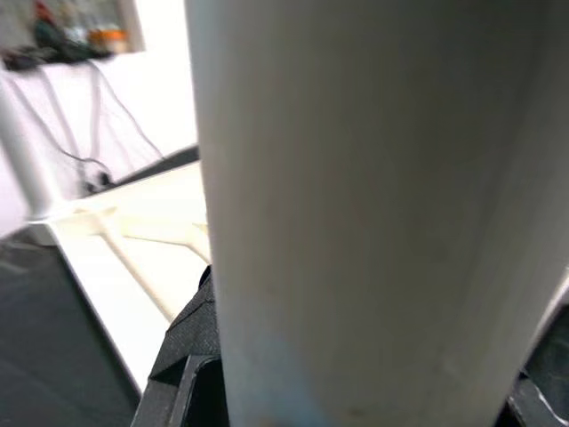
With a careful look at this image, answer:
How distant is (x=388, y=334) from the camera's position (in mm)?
55

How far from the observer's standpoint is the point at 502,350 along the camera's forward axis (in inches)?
2.30

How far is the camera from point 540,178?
4.6 centimetres

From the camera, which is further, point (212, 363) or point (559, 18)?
point (212, 363)

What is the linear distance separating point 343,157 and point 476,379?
4.5 centimetres

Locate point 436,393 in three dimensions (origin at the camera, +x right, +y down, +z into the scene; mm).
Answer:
(26, 30, 60)

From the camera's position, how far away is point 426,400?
0.199 ft

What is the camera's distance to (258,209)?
5.2 centimetres

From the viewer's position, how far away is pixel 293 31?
43mm

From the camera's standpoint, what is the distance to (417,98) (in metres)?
0.043

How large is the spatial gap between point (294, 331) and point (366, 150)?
31 mm

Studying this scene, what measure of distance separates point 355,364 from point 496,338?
2.3cm

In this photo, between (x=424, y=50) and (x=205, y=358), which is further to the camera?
(x=205, y=358)

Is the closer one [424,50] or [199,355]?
[424,50]

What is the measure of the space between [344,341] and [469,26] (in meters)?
0.046

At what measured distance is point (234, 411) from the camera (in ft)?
0.219

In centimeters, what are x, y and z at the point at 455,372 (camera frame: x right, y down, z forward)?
(2.8, 2.6, 5.8)

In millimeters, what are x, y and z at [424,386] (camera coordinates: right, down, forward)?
(23, 29, 59)

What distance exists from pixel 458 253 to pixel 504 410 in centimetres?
3.7

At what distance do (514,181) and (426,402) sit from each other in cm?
4.0

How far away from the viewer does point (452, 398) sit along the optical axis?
0.061m
